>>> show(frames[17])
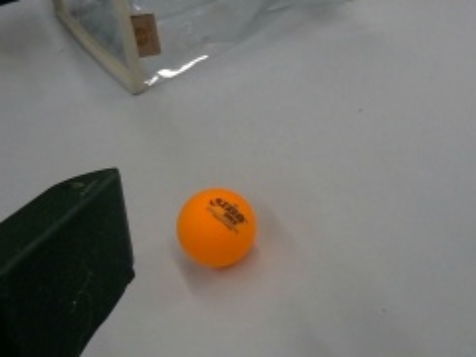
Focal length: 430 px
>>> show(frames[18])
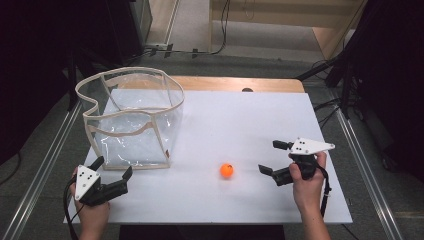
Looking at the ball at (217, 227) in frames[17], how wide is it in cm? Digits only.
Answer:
3.8
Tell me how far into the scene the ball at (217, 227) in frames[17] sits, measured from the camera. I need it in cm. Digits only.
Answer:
20.4
